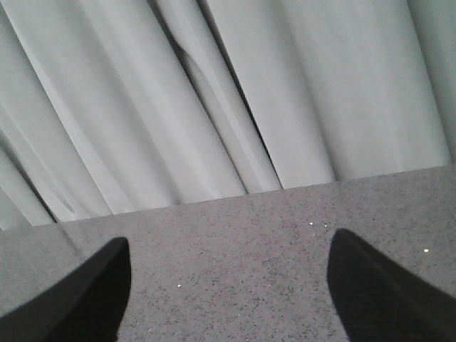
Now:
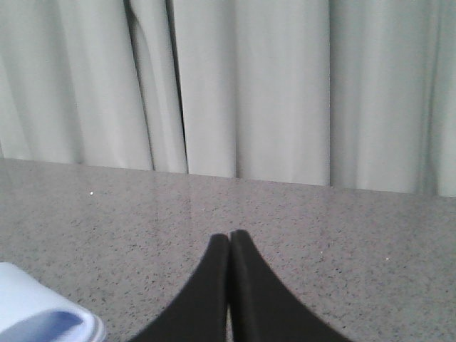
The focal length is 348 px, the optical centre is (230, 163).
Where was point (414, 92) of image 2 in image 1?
out of view
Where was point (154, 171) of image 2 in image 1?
[249, 194]
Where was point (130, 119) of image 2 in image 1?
[210, 152]
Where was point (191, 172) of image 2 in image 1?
[285, 187]
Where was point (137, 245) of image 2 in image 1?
[262, 296]
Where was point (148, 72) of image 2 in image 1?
[213, 102]
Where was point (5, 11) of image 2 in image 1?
[71, 90]
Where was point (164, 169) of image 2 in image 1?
[257, 190]
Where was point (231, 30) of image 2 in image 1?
[285, 31]
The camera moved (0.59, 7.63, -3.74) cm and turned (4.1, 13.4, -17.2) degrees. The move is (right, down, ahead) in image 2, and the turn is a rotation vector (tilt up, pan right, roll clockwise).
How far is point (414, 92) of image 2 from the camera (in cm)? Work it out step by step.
Match in image 1: out of view, so can't triangulate
Depth by eye ≈ 52.8 cm
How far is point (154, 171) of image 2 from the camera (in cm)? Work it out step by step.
Match in image 1: (249, 194)
Lens distortion: small
Corrected for the turn = (249, 194) rotated by (-4.1, -13.4, 17.2) degrees = (154, 212)
Parallax in y = 212 - 171 = 41 px
Pixels from centre = 212 - 163 = 49 px
Depth = (focal length × move down - pixels from centre × move ahead) / parallax = (348 × 7.63 - 49 × (-3.74)) / 41 = (2655.24 - (-183.26)) / 41 = 2838.5 / 41 = 69.2 cm
